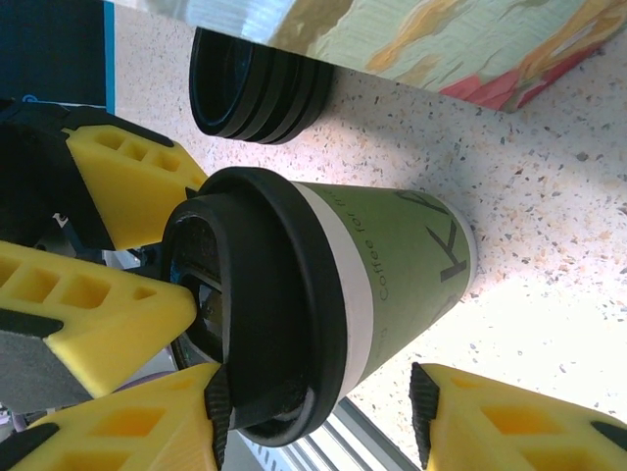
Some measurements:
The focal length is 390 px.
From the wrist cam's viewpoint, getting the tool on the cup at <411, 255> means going up.
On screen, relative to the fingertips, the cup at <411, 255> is higher.
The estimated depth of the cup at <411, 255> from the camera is 5 inches.
